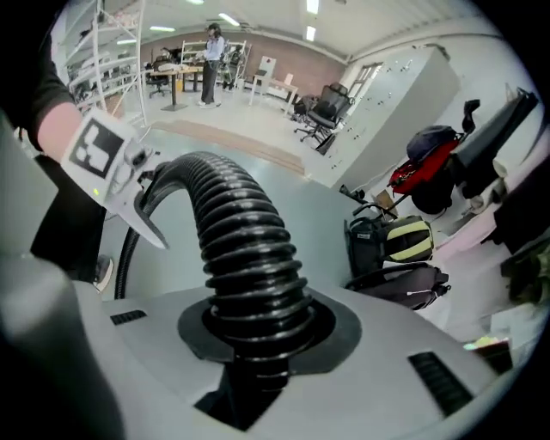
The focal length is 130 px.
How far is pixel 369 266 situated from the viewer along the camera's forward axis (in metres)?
0.52

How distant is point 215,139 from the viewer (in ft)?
3.88

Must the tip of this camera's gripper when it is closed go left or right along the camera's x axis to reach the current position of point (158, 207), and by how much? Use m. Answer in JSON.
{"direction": "left", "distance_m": 0.509}

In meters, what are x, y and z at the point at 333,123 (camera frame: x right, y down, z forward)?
(1.069, -1.563, 1.828)

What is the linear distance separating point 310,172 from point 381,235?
1.22m

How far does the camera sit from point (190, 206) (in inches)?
21.65

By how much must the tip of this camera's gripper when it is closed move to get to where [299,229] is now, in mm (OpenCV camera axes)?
(158, 24, 556)

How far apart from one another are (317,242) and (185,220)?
0.65 metres

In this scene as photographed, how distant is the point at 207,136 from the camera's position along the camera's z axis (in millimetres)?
1192

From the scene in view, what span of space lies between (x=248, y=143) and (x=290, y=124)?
1880 millimetres

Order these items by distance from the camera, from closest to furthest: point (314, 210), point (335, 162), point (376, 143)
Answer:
point (314, 210)
point (376, 143)
point (335, 162)

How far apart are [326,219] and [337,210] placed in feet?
0.48

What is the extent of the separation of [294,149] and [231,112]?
5.067ft

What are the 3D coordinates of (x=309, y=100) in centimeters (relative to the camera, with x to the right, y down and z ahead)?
(82.8, -239.0, 215.4)

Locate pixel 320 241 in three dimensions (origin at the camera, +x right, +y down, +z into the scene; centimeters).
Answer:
(26.9, 14.3, 65.8)

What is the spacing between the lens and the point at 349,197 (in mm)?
995

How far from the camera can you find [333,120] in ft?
6.34

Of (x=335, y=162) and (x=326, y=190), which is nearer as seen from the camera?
(x=326, y=190)

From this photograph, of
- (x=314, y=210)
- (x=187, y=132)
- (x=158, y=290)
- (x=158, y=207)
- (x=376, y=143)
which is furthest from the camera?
(x=187, y=132)

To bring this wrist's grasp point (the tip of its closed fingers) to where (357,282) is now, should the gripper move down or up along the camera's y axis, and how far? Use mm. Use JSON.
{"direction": "down", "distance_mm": 250}

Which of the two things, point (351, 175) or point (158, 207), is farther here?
point (351, 175)

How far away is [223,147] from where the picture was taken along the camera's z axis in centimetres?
85.5

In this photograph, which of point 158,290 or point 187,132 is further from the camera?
point 187,132

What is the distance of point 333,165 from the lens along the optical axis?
4.982 ft

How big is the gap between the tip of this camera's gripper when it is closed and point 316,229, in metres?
0.65

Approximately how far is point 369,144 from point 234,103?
10.181 ft

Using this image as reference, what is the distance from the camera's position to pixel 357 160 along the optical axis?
110.1 cm
